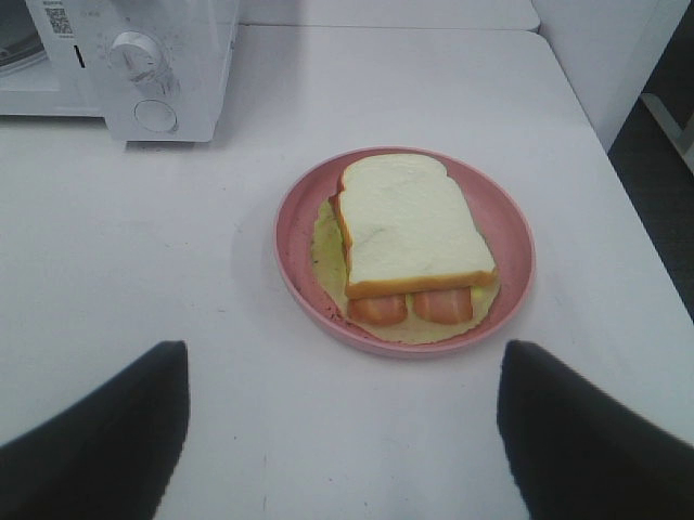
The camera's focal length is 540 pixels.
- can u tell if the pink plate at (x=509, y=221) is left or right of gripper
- right
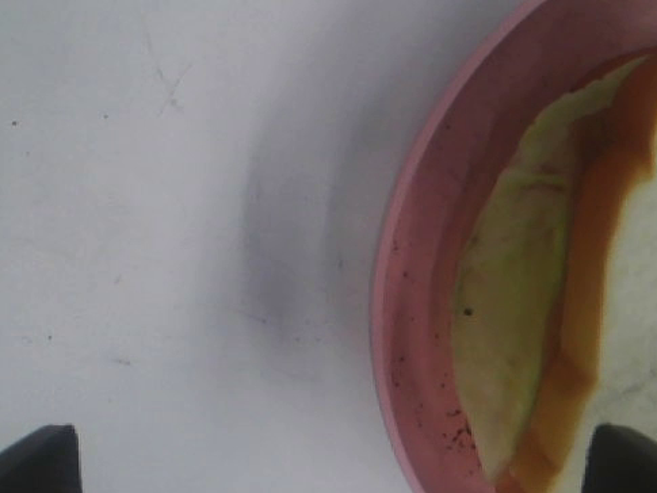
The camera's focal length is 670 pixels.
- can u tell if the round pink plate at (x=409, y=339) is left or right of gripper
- right
